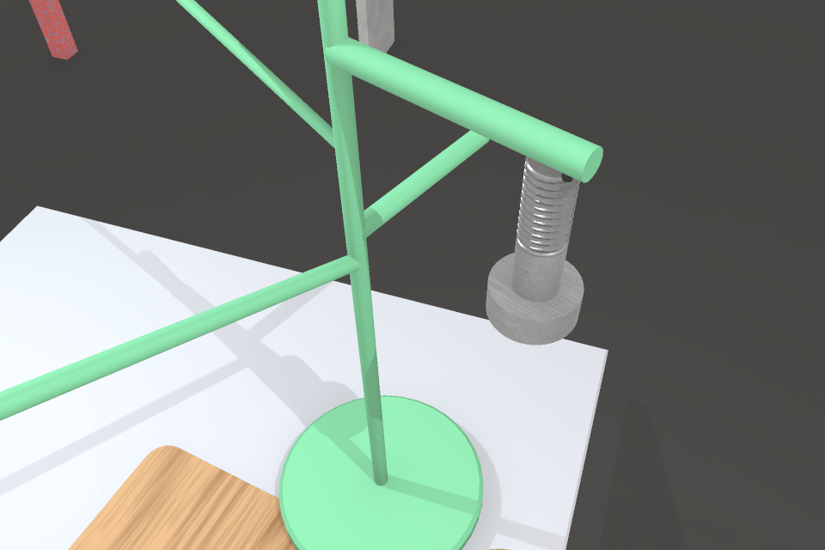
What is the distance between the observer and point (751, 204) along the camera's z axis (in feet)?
6.055

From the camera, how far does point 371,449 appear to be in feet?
1.657

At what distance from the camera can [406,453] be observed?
558mm

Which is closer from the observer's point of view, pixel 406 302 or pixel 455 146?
pixel 455 146

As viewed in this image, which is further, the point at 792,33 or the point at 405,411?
the point at 792,33

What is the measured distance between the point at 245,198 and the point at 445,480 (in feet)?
4.821

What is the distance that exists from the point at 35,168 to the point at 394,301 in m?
1.678

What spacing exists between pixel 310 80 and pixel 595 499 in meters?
1.506

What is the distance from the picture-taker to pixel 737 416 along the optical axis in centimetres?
143.4

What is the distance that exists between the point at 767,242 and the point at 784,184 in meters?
0.236

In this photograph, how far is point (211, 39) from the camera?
2439mm

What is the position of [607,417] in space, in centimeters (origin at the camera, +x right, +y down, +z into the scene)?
(37.7, 27.5, 143.9)

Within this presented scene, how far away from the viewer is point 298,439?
56.9cm

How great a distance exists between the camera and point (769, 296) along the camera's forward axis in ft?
5.382

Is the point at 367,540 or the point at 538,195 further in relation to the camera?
the point at 367,540

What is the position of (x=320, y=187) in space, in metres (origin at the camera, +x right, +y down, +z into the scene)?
(-0.236, -0.225, 1.919)

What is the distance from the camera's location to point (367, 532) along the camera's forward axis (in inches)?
20.33
